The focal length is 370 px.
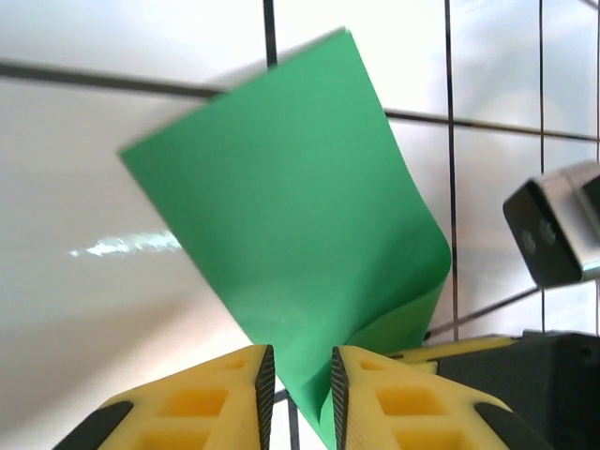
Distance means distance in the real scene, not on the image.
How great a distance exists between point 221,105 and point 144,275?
55 millimetres

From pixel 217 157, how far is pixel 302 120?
35 mm

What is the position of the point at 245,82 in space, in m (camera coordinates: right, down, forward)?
(-0.017, -0.046, 0.116)

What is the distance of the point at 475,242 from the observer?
0.20 meters

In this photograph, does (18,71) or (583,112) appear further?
(583,112)

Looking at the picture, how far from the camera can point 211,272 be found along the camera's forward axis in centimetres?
11.2

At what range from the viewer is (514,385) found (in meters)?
0.11

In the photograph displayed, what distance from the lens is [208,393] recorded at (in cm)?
7.2

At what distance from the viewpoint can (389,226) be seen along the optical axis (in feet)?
0.51

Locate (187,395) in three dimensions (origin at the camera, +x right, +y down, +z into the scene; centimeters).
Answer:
(-2.2, 3.3, 7.2)

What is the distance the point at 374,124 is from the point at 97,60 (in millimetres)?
98

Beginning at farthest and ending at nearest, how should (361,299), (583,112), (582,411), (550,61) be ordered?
(583,112) → (550,61) → (361,299) → (582,411)

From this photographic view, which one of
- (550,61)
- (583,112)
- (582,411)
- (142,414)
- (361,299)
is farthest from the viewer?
(583,112)

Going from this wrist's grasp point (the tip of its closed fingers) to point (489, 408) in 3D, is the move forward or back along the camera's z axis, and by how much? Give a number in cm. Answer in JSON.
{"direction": "back", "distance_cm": 3.1}

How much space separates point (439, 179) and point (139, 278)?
138 mm

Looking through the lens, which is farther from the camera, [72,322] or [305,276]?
[305,276]

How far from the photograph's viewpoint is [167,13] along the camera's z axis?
0.336 feet

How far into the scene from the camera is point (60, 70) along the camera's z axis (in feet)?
0.29

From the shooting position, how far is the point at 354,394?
0.227 ft

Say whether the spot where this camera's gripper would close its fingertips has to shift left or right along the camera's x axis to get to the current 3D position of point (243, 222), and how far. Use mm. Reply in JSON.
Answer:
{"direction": "left", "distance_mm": 19}

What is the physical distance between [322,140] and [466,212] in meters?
0.10

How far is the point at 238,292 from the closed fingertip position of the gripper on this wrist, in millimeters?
34

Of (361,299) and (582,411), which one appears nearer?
(582,411)

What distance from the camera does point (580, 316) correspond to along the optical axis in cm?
28.3

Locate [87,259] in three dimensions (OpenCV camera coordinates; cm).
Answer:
(-5.3, 0.8, 9.3)

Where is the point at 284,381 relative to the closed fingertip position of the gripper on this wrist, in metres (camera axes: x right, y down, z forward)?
(-0.006, 0.019, 0.034)

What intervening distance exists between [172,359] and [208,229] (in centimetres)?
3.9
